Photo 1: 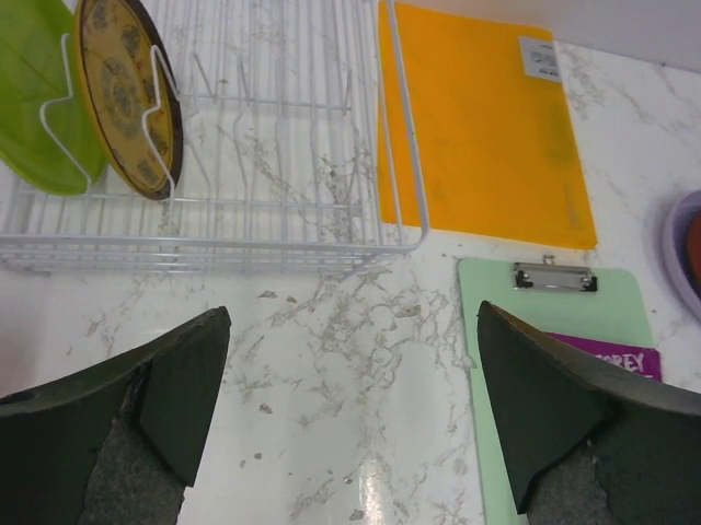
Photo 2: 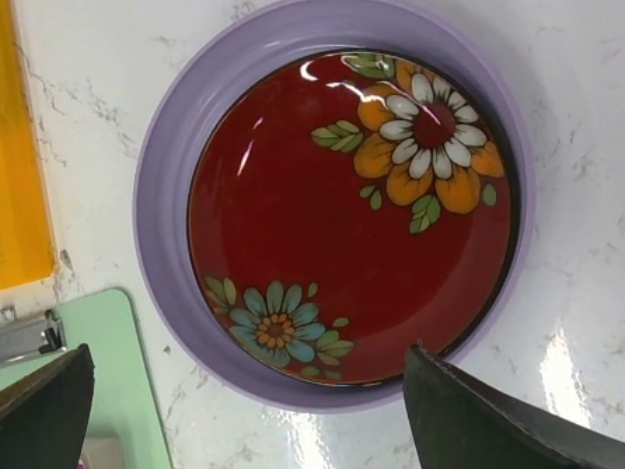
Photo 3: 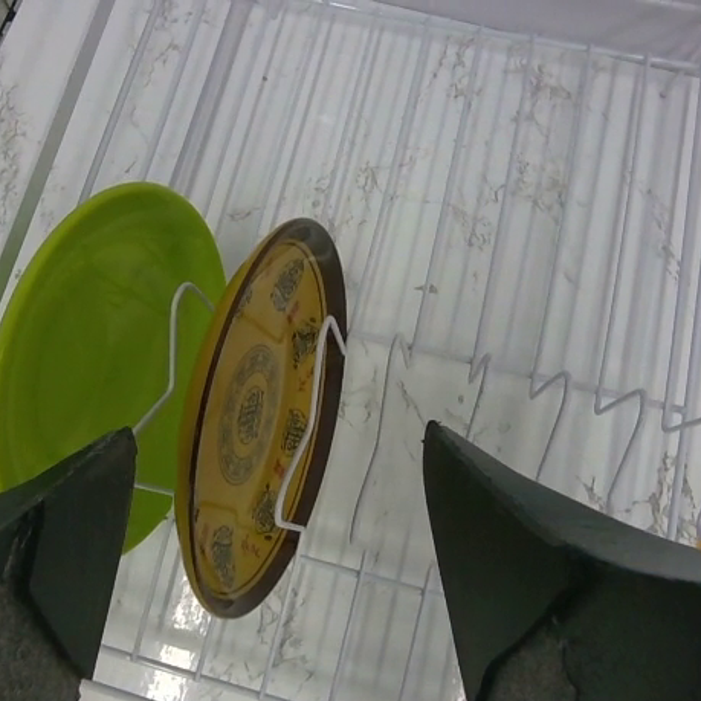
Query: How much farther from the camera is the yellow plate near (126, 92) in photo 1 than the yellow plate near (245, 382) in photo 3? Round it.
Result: 4 in
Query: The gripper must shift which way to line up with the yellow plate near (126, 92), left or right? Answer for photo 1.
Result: Left
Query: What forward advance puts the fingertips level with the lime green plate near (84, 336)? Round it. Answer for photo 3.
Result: 2 in
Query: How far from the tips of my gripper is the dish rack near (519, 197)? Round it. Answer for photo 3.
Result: 10 in
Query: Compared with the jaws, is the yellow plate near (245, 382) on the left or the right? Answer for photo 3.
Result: Left
